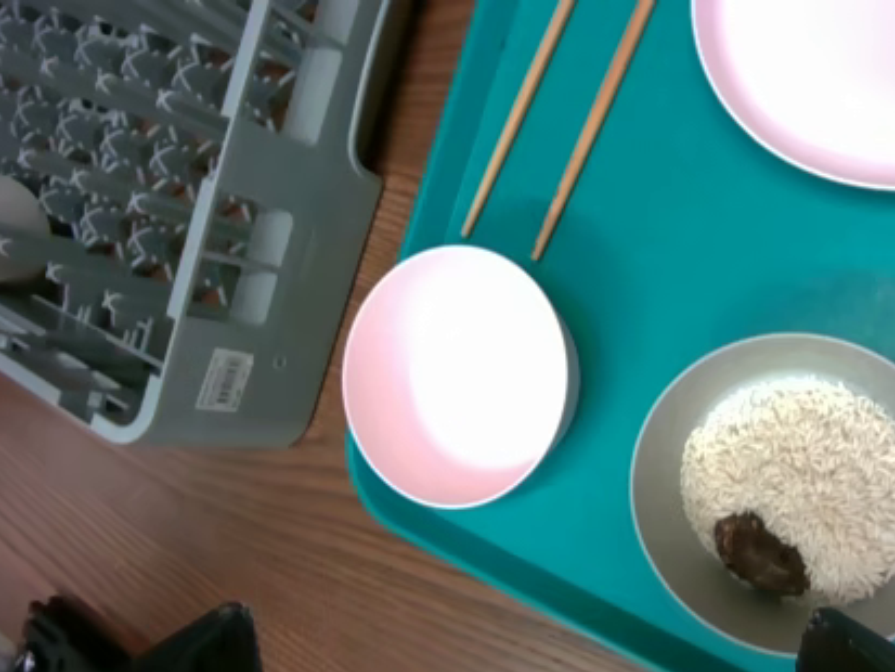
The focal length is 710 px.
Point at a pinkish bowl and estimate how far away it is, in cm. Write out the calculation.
Pixel: (460, 367)
Edges: (370, 462), (540, 292)
Size in pixels = √((540 - 370)² + (462 - 292)²) = 240 px
Physical size ≈ 11.6 cm
Depth = focal length × physical size / size in pixels = 710 × 11.6 / 240 = 34.3 cm
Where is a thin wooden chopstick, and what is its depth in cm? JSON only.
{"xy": [629, 42], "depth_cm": 33.4}
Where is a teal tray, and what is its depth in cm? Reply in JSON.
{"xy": [716, 250], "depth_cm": 31.7}
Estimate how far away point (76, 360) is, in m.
0.412
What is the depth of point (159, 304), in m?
0.453
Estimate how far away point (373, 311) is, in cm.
34.2
